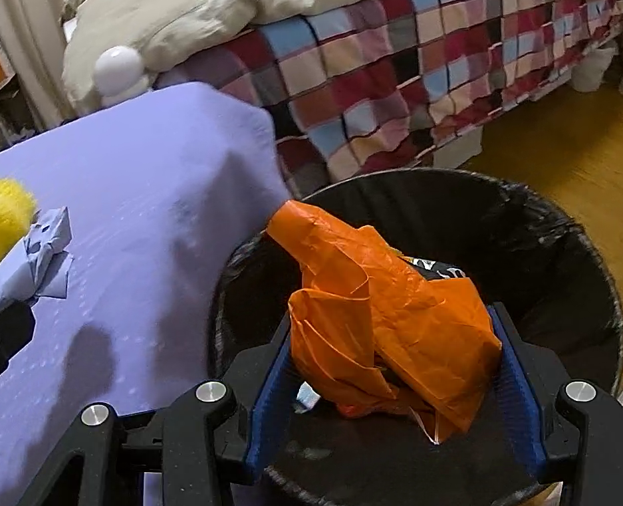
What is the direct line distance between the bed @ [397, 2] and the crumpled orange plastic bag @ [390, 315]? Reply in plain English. The Euclidean distance from the bed @ [397, 2] to the crumpled orange plastic bag @ [390, 315] measures 25.1 in.
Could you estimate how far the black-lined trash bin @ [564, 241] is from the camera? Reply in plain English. The camera is separated from the black-lined trash bin @ [564, 241] by 10.3 in.
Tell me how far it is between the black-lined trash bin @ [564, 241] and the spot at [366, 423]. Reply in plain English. The real-world distance between the black-lined trash bin @ [564, 241] and the spot at [366, 423] is approximately 8.0 in.
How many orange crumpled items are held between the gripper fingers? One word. One
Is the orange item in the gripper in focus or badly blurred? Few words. Reasonably in focus
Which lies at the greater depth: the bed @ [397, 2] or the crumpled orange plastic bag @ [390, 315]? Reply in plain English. Ranking the bed @ [397, 2] and the crumpled orange plastic bag @ [390, 315] by depth, the farther comes out as the bed.
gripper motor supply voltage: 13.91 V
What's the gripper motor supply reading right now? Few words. 13.91 V
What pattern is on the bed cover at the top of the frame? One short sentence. It has a multicolored checked patchwork pattern.
